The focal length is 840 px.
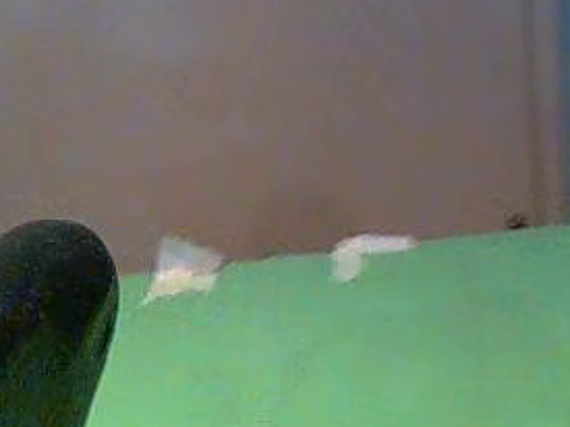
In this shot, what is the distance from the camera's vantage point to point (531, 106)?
1.04 metres

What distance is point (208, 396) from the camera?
1.432ft

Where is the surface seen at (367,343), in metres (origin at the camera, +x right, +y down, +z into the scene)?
(0.045, 0.069, 0.445)

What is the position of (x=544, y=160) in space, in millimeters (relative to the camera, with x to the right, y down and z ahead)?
(335, -68, 1065)

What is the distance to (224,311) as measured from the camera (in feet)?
1.63

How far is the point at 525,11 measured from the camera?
98.7 centimetres

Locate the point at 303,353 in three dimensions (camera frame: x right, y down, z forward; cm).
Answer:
(1.1, 7.5, 44.9)

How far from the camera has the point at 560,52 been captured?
100.3cm

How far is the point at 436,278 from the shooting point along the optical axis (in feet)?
1.58

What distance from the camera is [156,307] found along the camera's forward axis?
51.7 centimetres

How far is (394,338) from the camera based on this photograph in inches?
17.45

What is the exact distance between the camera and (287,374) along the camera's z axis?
43.7 cm
